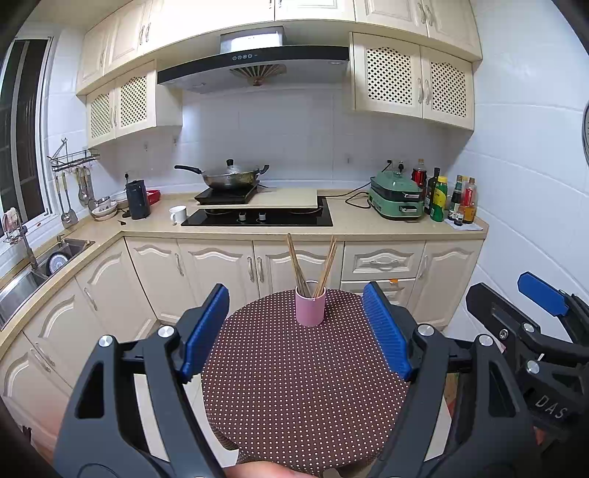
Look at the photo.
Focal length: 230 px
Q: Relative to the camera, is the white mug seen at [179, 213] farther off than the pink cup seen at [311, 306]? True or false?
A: true
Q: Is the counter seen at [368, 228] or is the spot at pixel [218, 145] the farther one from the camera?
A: spot at pixel [218, 145]
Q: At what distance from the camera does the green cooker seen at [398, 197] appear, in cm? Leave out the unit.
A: 102.3
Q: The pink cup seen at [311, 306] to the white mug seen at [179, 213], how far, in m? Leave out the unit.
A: 0.865
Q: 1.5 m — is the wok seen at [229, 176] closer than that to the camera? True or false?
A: true
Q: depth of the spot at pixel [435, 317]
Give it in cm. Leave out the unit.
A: 116.8
